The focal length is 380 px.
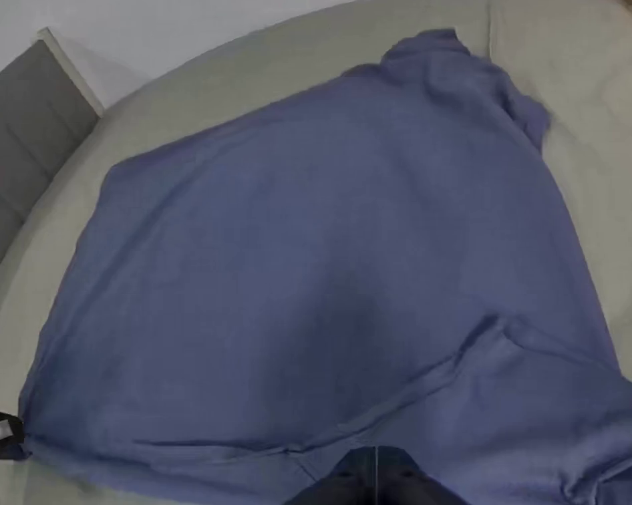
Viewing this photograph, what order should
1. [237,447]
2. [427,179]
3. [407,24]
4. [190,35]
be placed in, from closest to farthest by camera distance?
[237,447]
[427,179]
[407,24]
[190,35]

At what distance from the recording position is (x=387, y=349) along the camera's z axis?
232 millimetres

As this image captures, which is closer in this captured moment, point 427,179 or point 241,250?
point 427,179

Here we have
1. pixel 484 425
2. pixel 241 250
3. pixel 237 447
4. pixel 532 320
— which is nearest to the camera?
pixel 484 425

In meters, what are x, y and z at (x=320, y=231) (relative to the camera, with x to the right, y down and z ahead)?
(0.003, -0.018, 0.318)

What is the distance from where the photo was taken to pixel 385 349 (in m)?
0.23

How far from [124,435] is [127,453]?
1.5cm

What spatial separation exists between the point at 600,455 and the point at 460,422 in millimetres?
80

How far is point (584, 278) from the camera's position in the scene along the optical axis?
208 mm

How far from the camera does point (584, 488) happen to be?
0.416ft

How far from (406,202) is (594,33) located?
478mm

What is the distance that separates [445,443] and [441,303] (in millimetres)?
92

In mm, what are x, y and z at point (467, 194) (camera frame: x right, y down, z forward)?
(117, -48, 280)

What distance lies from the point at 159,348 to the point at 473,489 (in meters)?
0.27

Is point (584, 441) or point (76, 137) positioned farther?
point (76, 137)

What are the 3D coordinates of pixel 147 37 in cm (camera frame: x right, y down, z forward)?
(-52.1, -64.4, 97.0)

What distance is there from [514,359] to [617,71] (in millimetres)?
426

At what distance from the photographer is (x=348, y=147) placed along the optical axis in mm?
363

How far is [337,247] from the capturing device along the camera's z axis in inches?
11.85

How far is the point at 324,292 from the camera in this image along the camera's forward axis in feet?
0.92

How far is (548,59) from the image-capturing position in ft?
1.31

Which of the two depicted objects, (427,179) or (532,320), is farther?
(427,179)

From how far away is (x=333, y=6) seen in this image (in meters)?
0.86
